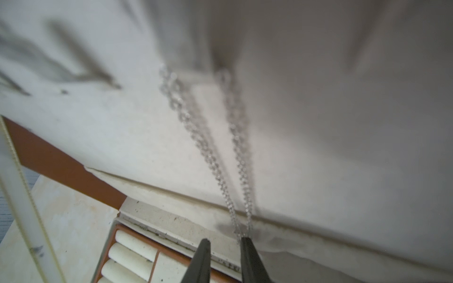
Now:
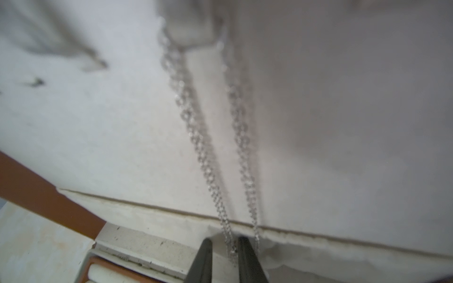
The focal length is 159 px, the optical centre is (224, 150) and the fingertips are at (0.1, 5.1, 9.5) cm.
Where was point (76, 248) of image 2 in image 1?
[105, 211]
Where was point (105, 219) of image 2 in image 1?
[126, 194]
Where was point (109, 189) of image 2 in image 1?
[128, 172]
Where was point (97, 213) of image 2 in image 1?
[119, 189]
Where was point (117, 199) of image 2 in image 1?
[136, 181]
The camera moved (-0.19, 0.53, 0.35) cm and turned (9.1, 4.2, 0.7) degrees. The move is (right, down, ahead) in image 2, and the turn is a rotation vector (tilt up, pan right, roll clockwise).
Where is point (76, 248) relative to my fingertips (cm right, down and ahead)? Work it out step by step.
Same point in image 1: (105, 211)
Lens distortion: small
Without the rotation = (105, 211) rotated by (-9.1, -4.2, -0.7) degrees = (76, 249)
Shift in y = 249 − 248 = 1 px, too small to triangulate
Estimated depth ≈ 22.6 cm
Right of the camera ≈ -21.2 cm
Down from the camera ≈ 13.0 cm
Offset = (right, down, depth) − fingertips = (-21.2, 13.0, 22.6) − (0.1, 5.1, 9.5) = (-21.3, 7.9, 13.1) cm
Between the fingers? no
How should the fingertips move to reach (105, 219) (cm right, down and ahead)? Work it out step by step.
Same point in image 1: (126, 194)
Lens distortion: small
Without the rotation = (126, 194) rotated by (-9.1, -4.2, -0.7) degrees = (103, 227)
Shift in y = 227 − 219 = 8 px, too small to triangulate
Estimated depth ≈ 14.3 cm
Right of the camera ≈ -10.7 cm
Down from the camera ≈ 5.8 cm
Offset = (right, down, depth) − fingertips = (-10.7, 5.8, 14.3) − (0.1, 5.1, 9.5) = (-10.8, 0.7, 4.8) cm
Between the fingers? no
